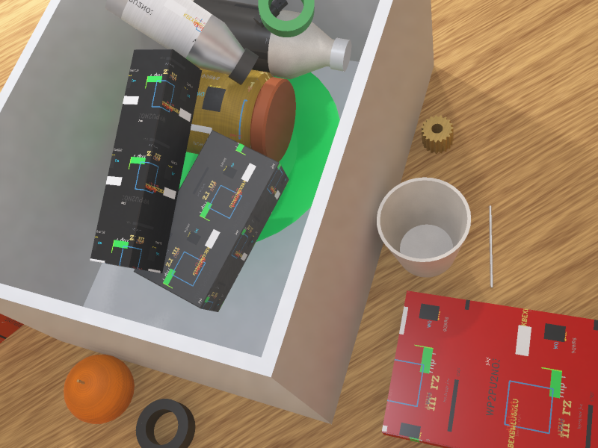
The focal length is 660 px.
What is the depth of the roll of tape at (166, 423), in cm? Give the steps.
Real span ≈ 5.4 cm
Endpoints: (137, 423), (194, 423)
Span in the image = 194 - 137 = 57 px
Depth = focal length × real span / span in the image = 660 × 5.4 / 57 = 62.5 cm
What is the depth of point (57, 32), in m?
0.58
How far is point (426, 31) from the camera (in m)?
0.65
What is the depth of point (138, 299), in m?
0.69
